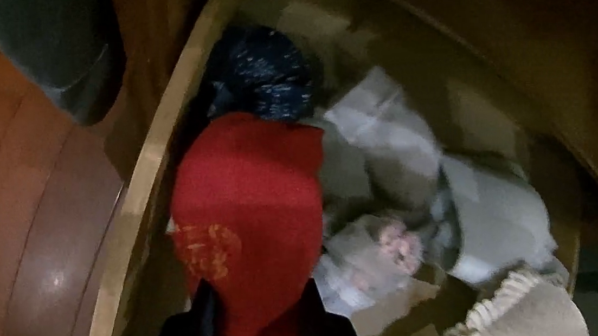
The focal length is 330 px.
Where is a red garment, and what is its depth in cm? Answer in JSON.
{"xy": [245, 198], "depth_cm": 11.6}
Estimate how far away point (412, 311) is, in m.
0.229
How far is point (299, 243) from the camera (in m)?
0.116
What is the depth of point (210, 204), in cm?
11.7
